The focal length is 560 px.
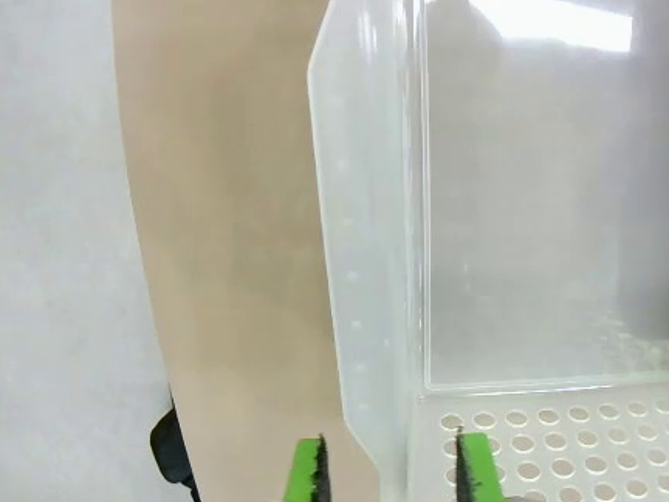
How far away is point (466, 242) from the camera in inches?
6.94

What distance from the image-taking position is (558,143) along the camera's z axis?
0.519 ft

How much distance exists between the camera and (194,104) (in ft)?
0.53

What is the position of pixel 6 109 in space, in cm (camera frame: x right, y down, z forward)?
(-74.3, -33.4, 110.0)

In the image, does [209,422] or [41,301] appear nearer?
[209,422]

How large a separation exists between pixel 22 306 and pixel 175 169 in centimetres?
141.7

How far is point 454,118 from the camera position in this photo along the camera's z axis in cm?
15.8

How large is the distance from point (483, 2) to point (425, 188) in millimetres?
58

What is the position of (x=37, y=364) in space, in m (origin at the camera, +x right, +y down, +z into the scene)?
(-0.852, 0.304, 1.427)

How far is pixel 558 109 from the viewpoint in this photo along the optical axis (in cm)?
15.3

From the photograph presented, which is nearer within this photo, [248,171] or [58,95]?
[248,171]

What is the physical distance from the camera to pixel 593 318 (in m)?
0.18

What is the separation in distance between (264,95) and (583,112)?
0.09m

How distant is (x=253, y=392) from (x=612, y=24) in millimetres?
180

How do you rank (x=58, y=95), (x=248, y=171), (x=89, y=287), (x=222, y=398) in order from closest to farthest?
(x=248, y=171) → (x=222, y=398) → (x=58, y=95) → (x=89, y=287)

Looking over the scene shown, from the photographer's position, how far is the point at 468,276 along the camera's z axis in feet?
0.60

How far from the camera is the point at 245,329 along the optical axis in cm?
19.8

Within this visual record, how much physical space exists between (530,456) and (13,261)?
1420 mm

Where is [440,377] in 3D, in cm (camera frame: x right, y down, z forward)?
(3.9, 4.7, 20.2)

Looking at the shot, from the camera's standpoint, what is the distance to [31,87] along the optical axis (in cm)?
107.9

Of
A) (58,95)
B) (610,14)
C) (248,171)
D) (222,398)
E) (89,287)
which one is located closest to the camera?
(610,14)

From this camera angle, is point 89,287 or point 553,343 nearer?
point 553,343

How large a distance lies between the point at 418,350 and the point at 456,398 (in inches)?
1.06
